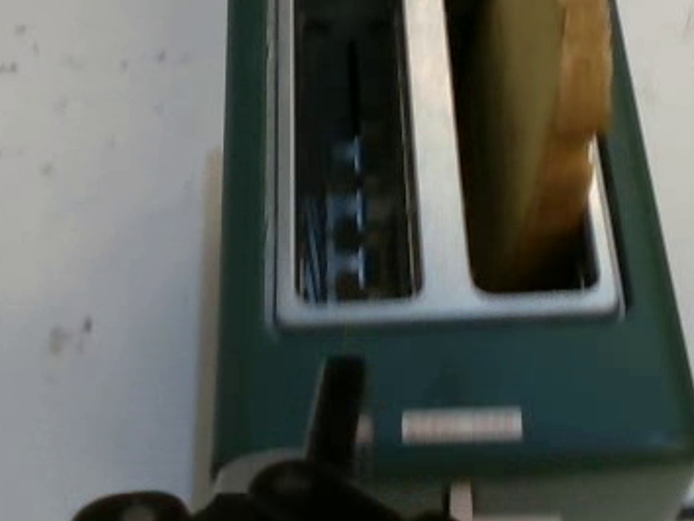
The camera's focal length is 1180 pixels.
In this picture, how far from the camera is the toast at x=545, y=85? 31.9 centimetres
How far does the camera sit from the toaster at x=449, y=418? 30.3 centimetres
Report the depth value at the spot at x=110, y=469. 47.3 centimetres
